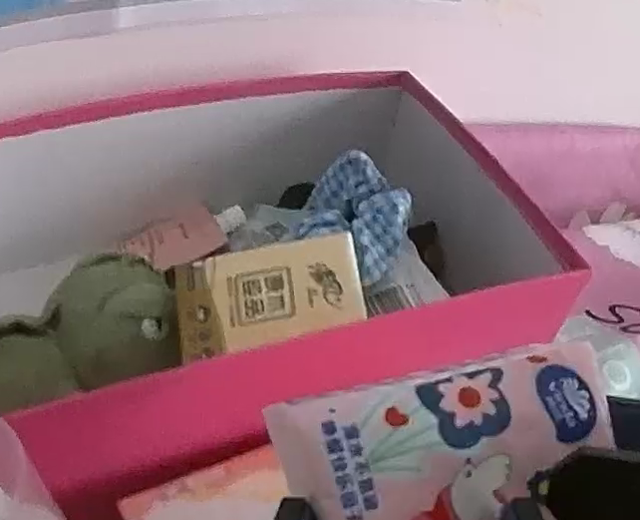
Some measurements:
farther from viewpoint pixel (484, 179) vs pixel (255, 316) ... Pixel (484, 179).
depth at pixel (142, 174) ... 0.324 metres.
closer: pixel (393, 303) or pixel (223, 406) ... Pixel (223, 406).
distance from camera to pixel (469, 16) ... 0.376 metres.
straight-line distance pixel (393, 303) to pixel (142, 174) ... 0.158 metres.
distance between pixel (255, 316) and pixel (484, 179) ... 0.135 metres.
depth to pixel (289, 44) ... 0.351 metres.
